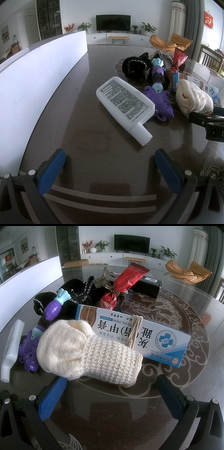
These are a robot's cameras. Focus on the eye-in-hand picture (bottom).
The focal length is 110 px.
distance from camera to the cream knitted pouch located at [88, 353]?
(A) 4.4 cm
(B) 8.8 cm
B
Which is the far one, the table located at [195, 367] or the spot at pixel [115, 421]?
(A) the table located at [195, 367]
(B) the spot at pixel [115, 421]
A
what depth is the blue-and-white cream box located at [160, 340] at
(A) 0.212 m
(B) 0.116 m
B
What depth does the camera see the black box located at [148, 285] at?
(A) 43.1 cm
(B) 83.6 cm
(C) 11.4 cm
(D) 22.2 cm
D
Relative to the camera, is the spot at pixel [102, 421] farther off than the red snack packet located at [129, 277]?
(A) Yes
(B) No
B
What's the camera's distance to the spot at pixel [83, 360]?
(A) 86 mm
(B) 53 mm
A
